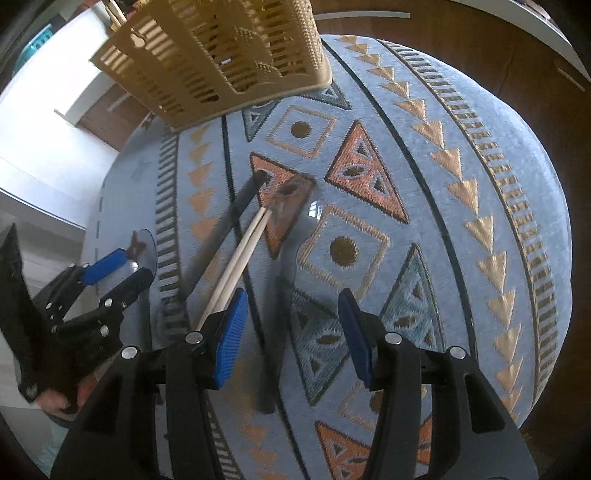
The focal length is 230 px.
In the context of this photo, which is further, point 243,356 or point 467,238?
point 243,356

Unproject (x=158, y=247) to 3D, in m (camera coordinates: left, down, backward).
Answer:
(0.125, 0.006, -0.182)

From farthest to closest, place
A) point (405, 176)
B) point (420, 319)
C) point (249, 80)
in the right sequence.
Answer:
point (249, 80) → point (405, 176) → point (420, 319)

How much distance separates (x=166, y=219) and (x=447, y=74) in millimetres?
310

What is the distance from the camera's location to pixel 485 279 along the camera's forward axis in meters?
0.10

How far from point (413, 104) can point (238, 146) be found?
0.505 ft

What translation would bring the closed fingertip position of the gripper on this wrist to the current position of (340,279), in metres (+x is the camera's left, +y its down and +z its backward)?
(-0.026, -0.013, -0.004)

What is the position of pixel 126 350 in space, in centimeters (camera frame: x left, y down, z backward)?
(6.5, 4.3, -6.2)

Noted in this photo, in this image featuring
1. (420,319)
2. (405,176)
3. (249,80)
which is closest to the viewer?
(420,319)

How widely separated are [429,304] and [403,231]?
0.158ft

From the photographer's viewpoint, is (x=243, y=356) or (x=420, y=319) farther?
(x=243, y=356)

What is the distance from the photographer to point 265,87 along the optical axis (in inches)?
6.67

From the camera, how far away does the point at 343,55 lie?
0.18m

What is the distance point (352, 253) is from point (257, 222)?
0.07 m

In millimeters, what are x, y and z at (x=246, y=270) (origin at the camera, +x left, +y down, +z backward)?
(33, 20, -151)

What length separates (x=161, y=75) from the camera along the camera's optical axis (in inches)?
5.28

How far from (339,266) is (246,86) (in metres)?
0.17

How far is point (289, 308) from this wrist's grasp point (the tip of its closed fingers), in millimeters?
12

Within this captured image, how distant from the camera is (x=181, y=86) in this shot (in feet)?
0.51

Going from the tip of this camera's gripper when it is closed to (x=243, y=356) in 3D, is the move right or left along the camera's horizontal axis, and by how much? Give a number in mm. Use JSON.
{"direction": "left", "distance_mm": 36}

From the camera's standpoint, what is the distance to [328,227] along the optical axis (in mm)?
143

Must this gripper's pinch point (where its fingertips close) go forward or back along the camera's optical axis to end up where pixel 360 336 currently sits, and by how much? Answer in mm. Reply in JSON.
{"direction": "back", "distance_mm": 48}

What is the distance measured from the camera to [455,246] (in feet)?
0.38

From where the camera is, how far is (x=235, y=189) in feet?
0.56

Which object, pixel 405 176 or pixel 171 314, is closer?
pixel 405 176

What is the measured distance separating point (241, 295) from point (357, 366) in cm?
6.7

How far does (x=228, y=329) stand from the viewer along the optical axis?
88mm
